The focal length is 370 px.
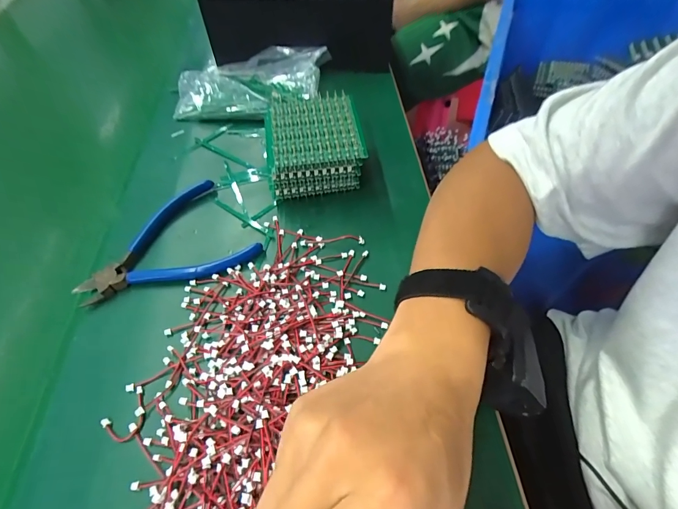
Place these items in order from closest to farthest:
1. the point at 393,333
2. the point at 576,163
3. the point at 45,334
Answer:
1. the point at 393,333
2. the point at 576,163
3. the point at 45,334

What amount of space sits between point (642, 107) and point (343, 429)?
0.254m

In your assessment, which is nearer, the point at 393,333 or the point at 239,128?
the point at 393,333

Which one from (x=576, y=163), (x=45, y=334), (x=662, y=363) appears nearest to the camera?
(x=576, y=163)

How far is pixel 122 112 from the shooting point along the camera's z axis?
1283 millimetres

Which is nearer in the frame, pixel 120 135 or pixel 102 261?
pixel 120 135

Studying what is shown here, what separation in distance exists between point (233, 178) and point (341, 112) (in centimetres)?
12.8

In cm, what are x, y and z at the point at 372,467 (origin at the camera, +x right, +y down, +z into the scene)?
(1.1, 7.1, 12.1)

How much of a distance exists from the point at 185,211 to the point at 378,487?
12.18 inches

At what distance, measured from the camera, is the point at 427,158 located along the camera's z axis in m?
0.721

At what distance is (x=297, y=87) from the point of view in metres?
0.448

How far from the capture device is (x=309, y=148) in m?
0.321

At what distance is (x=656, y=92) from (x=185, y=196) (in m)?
0.368

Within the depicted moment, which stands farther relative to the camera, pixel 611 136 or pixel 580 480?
pixel 580 480

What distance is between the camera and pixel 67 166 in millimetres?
1315

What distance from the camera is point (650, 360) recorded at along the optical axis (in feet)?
0.924

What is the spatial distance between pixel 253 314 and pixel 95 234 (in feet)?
5.408

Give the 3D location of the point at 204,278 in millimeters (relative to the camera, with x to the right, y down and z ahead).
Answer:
(-111, 19, 302)

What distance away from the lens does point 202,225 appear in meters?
0.340

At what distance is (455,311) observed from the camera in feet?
0.654

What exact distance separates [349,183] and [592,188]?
18.8cm

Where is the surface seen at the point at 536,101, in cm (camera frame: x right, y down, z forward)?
(42.5, -32.8, 78.5)

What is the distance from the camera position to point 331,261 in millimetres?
310
